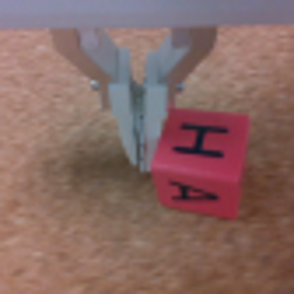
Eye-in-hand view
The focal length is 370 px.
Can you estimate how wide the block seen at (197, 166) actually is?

1.3 in

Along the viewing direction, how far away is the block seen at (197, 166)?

5.6 in

